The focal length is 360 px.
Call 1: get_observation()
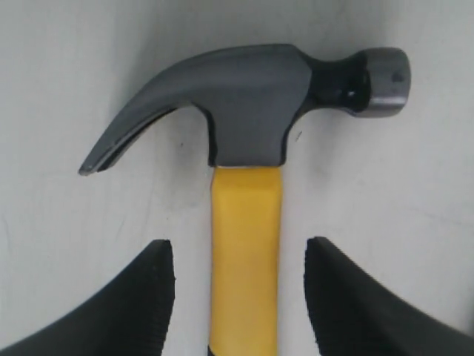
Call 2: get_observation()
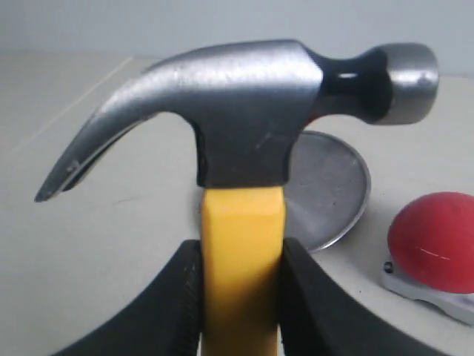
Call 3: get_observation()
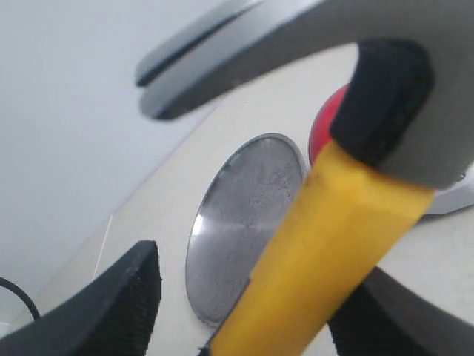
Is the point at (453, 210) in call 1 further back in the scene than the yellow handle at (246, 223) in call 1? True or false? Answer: True.
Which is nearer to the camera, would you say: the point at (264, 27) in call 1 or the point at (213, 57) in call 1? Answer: point at (213, 57) in call 1
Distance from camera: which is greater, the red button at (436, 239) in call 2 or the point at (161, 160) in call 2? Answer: point at (161, 160) in call 2
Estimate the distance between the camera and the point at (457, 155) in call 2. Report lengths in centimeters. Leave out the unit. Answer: 41.8
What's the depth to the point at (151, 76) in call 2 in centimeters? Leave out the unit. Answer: 8.9
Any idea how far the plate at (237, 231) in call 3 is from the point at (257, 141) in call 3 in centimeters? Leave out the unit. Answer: 10.1
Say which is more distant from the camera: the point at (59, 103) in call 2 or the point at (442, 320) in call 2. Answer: point at (59, 103) in call 2
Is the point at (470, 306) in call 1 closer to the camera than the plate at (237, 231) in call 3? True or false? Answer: True.
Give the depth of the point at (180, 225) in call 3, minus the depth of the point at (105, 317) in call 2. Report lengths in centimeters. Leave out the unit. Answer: 13.3
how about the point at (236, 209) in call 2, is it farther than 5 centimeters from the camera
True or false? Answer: True.
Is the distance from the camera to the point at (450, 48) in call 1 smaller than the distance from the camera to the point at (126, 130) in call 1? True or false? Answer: False.
